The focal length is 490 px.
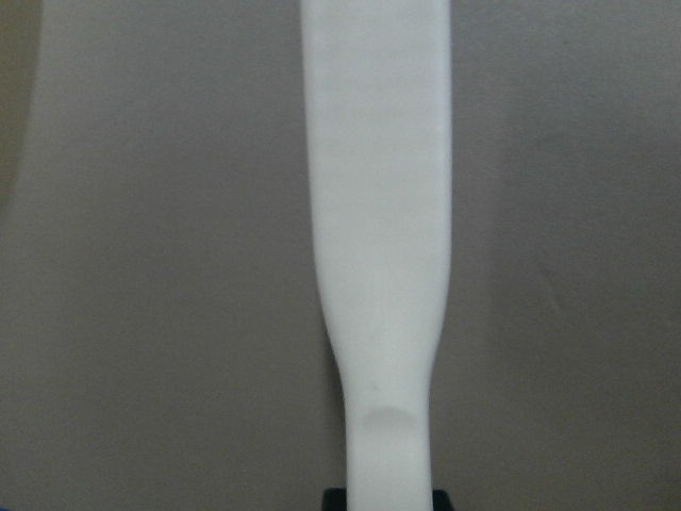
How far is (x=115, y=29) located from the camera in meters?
0.260

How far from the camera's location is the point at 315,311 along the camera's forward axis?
0.242 meters

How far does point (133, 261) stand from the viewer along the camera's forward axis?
26.5cm

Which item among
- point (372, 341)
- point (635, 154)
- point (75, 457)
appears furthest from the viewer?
point (75, 457)

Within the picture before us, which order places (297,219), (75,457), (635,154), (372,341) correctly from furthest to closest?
(75,457), (297,219), (635,154), (372,341)

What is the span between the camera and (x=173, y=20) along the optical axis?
25.3cm

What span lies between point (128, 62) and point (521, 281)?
0.747ft

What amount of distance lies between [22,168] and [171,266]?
108 mm

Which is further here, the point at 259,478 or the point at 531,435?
the point at 259,478

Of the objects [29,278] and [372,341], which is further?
[29,278]

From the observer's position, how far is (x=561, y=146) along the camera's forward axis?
8.39 inches

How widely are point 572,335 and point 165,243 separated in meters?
0.204

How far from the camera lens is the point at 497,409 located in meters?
0.224

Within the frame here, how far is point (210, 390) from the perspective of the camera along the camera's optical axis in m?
0.257

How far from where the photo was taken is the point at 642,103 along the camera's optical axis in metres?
0.205

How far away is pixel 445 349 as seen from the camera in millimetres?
229

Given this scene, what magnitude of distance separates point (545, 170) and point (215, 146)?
0.159 metres

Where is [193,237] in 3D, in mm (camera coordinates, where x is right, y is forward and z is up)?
(-77, 256, 8)

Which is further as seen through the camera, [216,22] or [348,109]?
[216,22]

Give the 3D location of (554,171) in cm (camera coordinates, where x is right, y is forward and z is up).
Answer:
(9.3, 21.4, 3.6)

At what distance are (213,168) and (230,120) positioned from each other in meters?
0.026

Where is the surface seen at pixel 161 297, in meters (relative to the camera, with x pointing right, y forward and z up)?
(-0.096, 0.262, -0.023)

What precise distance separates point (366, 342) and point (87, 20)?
0.762 ft
